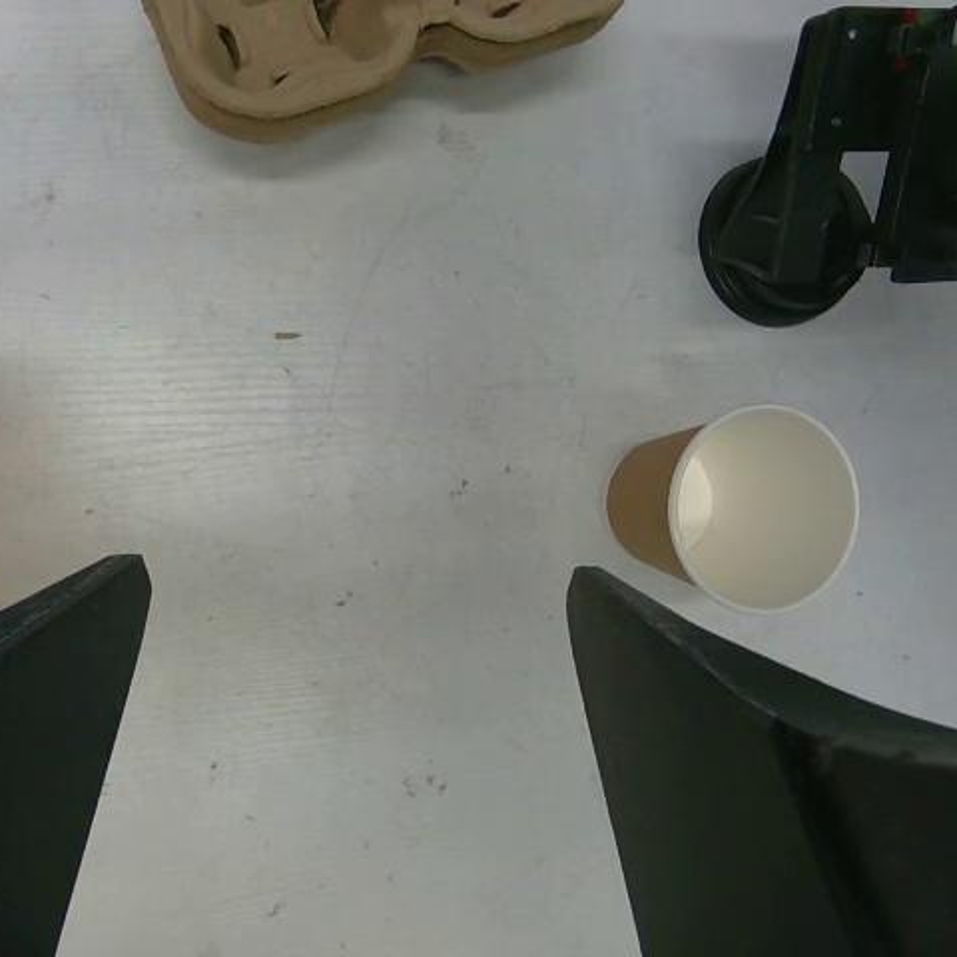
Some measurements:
does the gripper need to shift right to line up with the cup at column 740, row 503 yes
From where this photo was taken, how far away is the cup at column 740, row 503? 412mm
